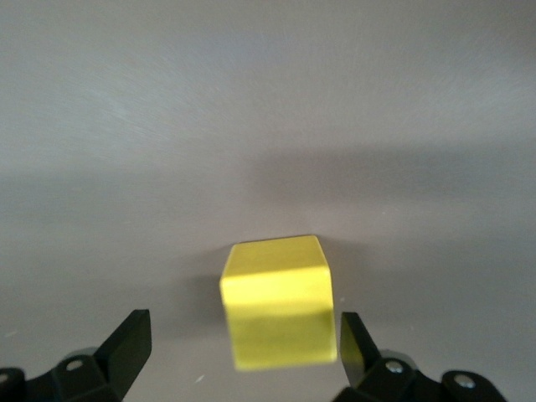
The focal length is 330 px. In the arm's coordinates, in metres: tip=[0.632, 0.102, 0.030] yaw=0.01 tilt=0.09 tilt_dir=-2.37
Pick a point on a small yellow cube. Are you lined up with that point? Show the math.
Small yellow cube: pixel (278, 311)
Spot straight below the gripper: (248, 320)
Gap right in the picture ≈ 0.015 m
Gap up in the picture ≈ 0.011 m
Picture right, in the arm's axes = (cos(yaw), sin(yaw)) = (cos(0.01), sin(0.01)) = (1.000, 0.010)
Picture up, in the arm's axes = (-sin(yaw), cos(yaw)) = (-0.010, 1.000)
Move = gap right × picture right + gap up × picture up = 0.015 × (1.000, 0.010) + 0.011 × (-0.010, 1.000) = (0.015, 0.011) m
New position = tip + move = (0.632, 0.102) + (0.015, 0.011) = (0.647, 0.113) m
Length of the move = √(0.015² + 0.011²) = 0.019 m
Lined up (within 0.02 m)? 0.019 < 0.02, so yes
